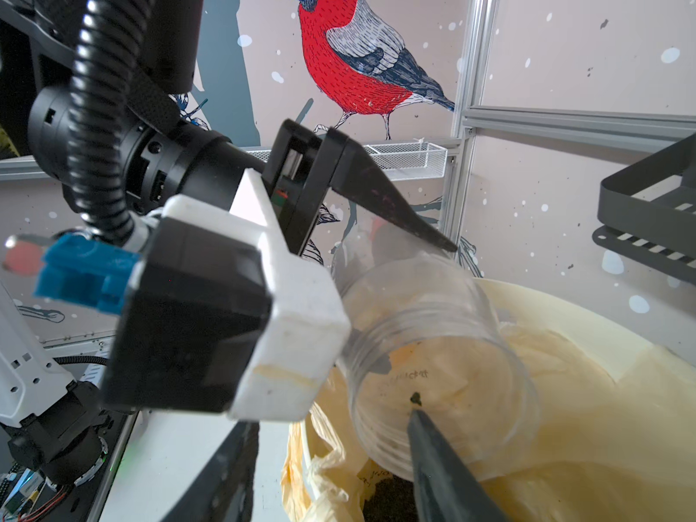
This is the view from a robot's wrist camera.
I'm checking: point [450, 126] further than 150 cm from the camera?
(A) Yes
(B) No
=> B
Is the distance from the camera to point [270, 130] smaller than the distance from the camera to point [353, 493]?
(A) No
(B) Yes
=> A
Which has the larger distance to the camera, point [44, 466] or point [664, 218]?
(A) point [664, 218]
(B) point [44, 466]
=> B
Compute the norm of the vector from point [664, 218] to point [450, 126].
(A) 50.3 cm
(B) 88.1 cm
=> A
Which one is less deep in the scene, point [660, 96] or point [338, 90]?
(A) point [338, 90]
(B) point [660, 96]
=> B
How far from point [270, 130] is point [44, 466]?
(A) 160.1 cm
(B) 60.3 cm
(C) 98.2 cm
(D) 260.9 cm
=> B
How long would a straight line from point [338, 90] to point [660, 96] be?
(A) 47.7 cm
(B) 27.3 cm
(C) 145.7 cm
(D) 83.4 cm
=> A
